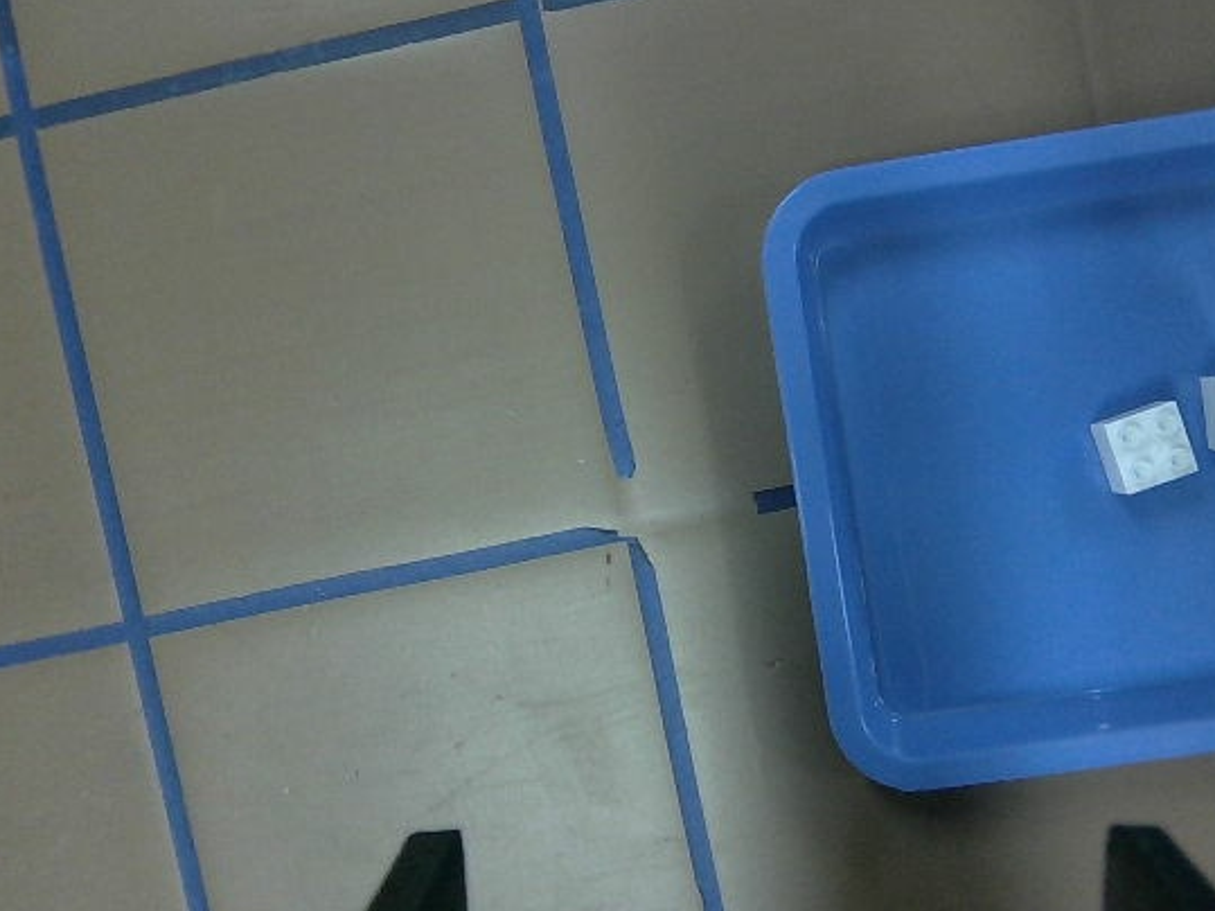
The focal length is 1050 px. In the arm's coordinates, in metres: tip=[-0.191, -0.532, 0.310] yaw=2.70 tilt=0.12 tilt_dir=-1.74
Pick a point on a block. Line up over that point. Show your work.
Block: at (1141, 443)
Going straight down, the gripper lands at: (765, 588)
Offset right in the picture ≈ 0.162 m
Offset up in the picture ≈ 0.063 m
Picture right, in the arm's axes = (cos(yaw), sin(yaw)) = (cos(2.70), sin(2.70)) = (-0.904, 0.427)
Picture up, in the arm's axes = (-sin(yaw), cos(yaw)) = (-0.427, -0.904)
Move = offset right × picture right + offset up × picture up = 0.162 × (-0.904, 0.427) + 0.063 × (-0.427, -0.904) = (-0.173, 0.012) m
Goal = tip + move = (-0.191, -0.532) + (-0.173, 0.012) = (-0.364, -0.520) m
Distance to move = √((-0.173)² + 0.012²) = 0.173 m
Lined up before moving (within 0.02 m)? 0.173 ≥ 0.02, so no
